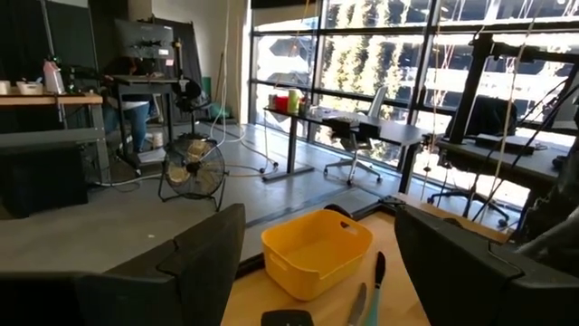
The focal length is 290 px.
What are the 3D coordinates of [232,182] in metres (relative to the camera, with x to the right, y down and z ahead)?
(-0.608, 0.170, 3.007)

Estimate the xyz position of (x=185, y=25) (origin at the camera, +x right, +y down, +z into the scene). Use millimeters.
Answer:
(-1647, -2168, 4507)

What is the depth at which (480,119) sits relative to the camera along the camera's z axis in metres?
2.535

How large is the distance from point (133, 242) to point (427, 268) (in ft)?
7.227

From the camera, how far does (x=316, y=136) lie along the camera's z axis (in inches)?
179.05

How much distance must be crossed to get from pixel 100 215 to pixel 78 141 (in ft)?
2.280

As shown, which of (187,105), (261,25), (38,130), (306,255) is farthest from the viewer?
(261,25)

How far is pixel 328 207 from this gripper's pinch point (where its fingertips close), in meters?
0.681

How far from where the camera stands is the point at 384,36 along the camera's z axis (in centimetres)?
351.9

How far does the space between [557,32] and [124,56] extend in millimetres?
3911

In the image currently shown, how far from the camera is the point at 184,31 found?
4.488 meters

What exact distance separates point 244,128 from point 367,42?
2.455 metres

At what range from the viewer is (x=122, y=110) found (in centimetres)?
291.6

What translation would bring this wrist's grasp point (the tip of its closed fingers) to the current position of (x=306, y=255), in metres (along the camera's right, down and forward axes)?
(0.020, 0.173, 0.516)

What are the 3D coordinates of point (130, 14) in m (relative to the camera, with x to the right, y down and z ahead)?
(-2.536, -2.368, 4.553)

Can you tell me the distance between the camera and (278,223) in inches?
91.01

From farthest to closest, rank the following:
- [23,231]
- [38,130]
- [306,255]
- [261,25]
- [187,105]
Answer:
[261,25]
[187,105]
[38,130]
[23,231]
[306,255]

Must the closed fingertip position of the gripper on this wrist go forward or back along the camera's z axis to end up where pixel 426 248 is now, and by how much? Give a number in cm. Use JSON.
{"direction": "back", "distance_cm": 2.5}

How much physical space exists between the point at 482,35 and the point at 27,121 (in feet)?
10.458

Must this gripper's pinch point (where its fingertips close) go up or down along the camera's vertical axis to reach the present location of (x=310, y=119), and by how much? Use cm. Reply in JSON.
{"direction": "up", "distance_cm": 41.4}

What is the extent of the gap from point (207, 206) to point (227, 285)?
250.2cm

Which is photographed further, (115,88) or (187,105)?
(187,105)

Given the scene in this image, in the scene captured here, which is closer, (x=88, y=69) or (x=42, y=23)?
(x=88, y=69)

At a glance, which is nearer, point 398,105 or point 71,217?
point 71,217

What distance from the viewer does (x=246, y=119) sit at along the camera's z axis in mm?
5330

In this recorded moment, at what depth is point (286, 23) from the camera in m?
4.468

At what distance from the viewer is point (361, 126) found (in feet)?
7.553
